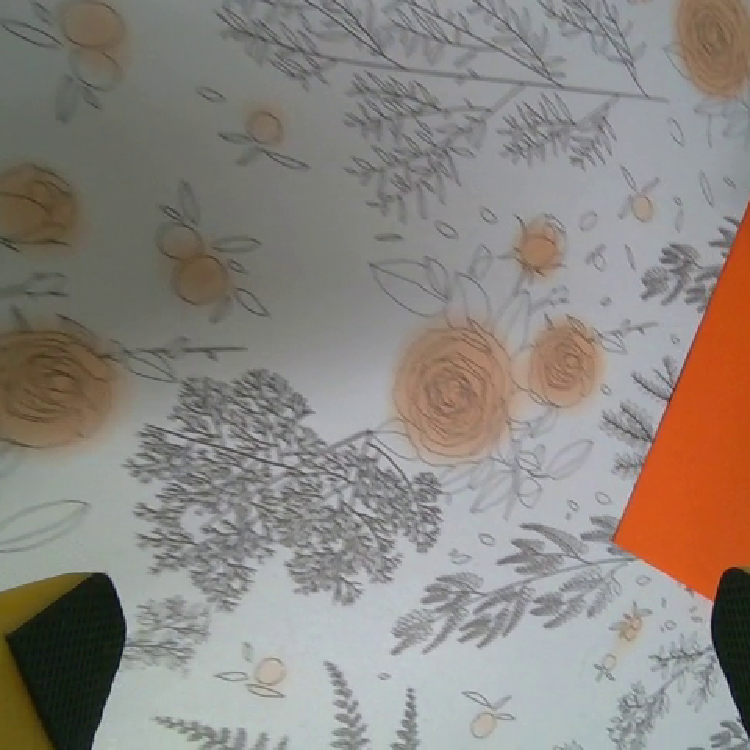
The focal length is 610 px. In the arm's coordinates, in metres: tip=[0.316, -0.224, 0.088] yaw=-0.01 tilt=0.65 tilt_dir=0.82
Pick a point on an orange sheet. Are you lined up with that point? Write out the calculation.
Orange sheet: at (736, 485)
Where the gripper would land, going straight down: (285, 512)
Offset right in the picture ≈ 0.177 m
Offset up in the picture ≈ -0.009 m (as if seen from straight overhead; perspective puts the point's pixel above the landing spot)
Picture right, in the arm's axes = (cos(yaw), sin(yaw)) = (cos(-0.01), sin(-0.01)) = (1.000, -0.010)
Picture up, in the arm's axes = (-sin(yaw), cos(yaw)) = (0.010, 1.000)
Move = offset right × picture right + offset up × picture up = 0.177 × (1.000, -0.010) + (-0.009) × (0.010, 1.000) = (0.177, -0.011) m
Target = tip + move = (0.316, -0.224) + (0.177, -0.011) = (0.493, -0.235) m
Distance to move = √(0.177² + (-0.011)²) = 0.177 m
Lined up (within 0.02 m)? 0.177 ≥ 0.02, so no
